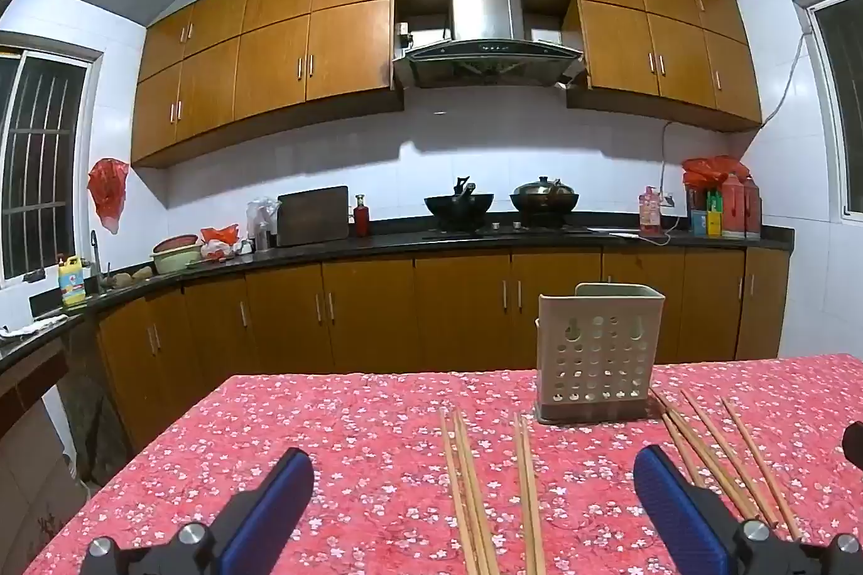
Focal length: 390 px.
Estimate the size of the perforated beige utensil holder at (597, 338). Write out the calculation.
Real span ≈ 15.5 cm
Edges: (600, 283), (600, 420)
Span in pixels = 420 - 283 = 137 px
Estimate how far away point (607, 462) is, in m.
0.338
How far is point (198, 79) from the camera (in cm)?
126.3
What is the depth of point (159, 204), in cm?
172.3
